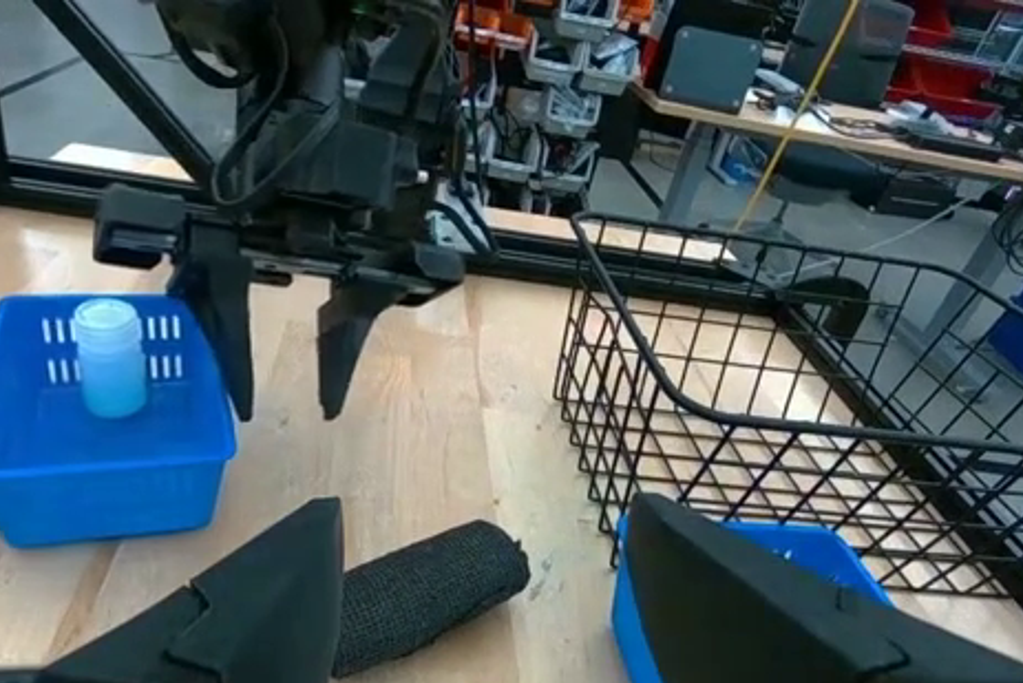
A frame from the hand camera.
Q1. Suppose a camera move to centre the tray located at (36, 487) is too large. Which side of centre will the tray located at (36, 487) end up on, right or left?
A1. Right

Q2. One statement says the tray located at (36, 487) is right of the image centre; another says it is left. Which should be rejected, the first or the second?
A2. The first

